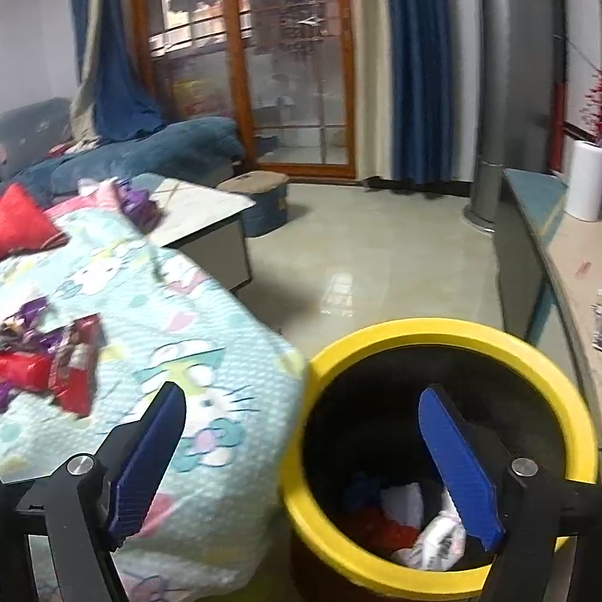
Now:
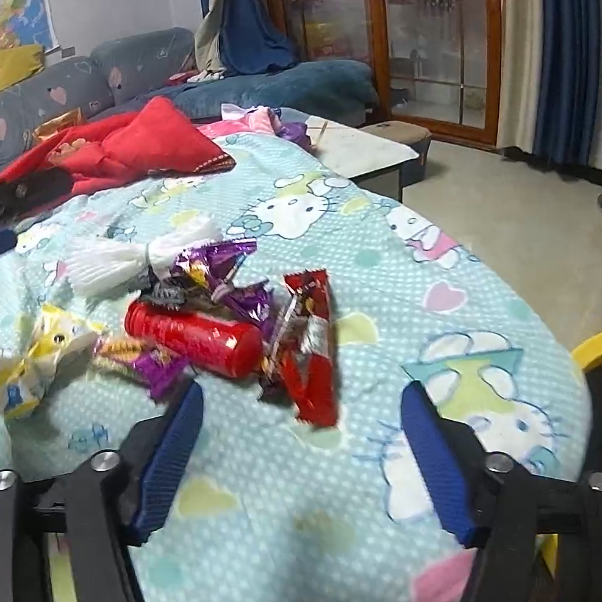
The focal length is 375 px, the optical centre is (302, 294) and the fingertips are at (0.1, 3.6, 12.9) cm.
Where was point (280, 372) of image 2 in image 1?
[55, 383]
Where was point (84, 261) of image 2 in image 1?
out of view
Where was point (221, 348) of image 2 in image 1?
[24, 372]
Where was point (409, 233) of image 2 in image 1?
[176, 276]
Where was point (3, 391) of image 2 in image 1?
out of view
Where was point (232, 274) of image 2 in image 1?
[36, 323]
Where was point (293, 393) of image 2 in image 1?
[61, 395]
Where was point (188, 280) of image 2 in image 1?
[12, 330]
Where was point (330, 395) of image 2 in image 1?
[87, 396]
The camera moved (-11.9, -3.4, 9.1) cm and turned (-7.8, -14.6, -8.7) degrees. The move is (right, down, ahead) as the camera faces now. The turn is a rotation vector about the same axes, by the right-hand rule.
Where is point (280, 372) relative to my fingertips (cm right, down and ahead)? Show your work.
Same point in image 1: (55, 383)
Lens distortion: too large to triangulate
Depth by eye ~ 19.8 cm
Right of the camera = (x - centre x) * depth / focal length = (280 - 302) * 19.8 / 375 = -1.2 cm
Down from the camera = (y - centre y) * depth / focal length = (372 - 294) * 19.8 / 375 = 4.1 cm
Offset = (right, down, depth) - fingertips = (-1.2, 4.1, 19.8) - (0.1, 3.6, 12.9) = (-1.3, 0.5, 6.9) cm
Would closing now pinch that exact spot? no
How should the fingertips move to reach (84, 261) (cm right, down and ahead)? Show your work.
Same point in image 1: out of view, so can't triangulate
Depth by eye ~ 27.9 cm
Right of the camera ~ -18.5 cm
Down from the camera ~ -2.8 cm
Offset = (right, down, depth) - fingertips = (-18.5, -2.8, 27.9) - (0.1, 3.6, 12.9) = (-18.6, -6.4, 15.0) cm
Would closing now pinch that exact spot? no
